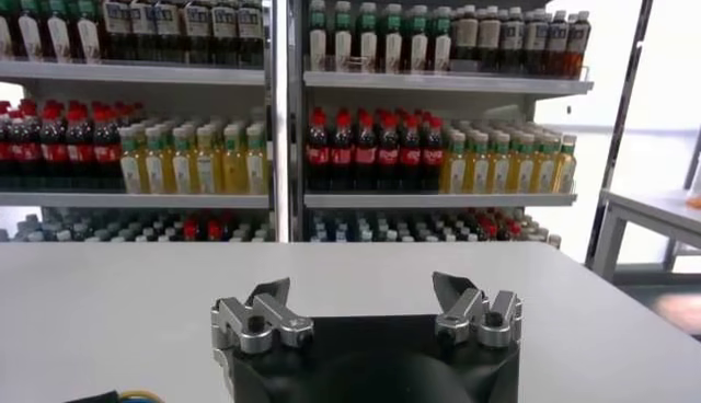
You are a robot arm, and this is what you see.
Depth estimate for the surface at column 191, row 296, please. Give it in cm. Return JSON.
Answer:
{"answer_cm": 43.2}
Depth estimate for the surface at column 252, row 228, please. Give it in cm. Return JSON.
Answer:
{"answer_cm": 126.5}
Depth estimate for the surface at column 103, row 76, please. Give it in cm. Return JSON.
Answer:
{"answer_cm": 98.7}
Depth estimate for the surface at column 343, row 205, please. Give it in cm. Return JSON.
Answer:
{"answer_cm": 110.7}
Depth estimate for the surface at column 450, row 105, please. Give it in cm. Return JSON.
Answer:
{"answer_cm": 140.5}
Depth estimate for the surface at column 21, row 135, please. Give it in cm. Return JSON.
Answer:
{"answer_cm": 100.6}
